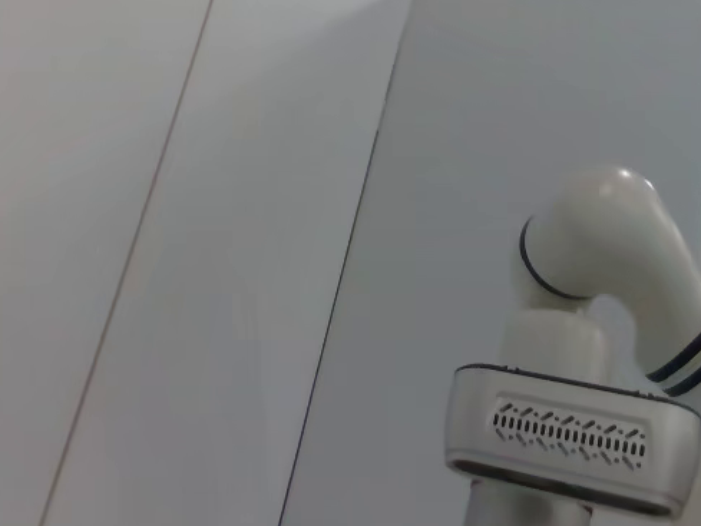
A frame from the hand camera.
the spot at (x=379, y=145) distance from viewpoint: 1103 mm.
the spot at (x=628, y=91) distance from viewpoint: 1023 mm.
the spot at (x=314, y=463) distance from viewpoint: 984 mm.
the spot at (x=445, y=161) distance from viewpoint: 1068 mm.
